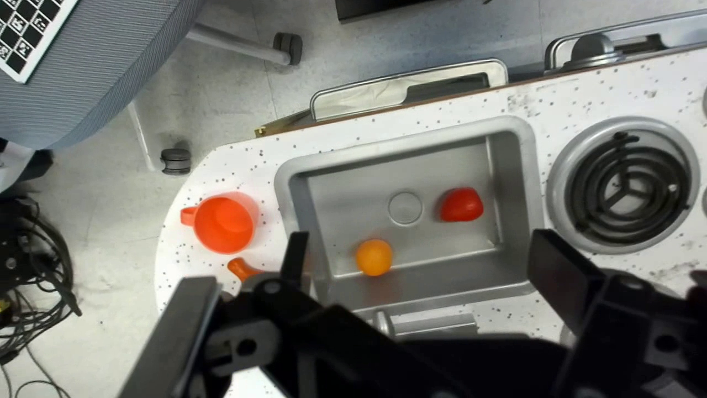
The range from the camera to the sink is 36.3 centimeters.
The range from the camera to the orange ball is 43.9 centimeters.
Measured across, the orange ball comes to 4.1 centimeters.
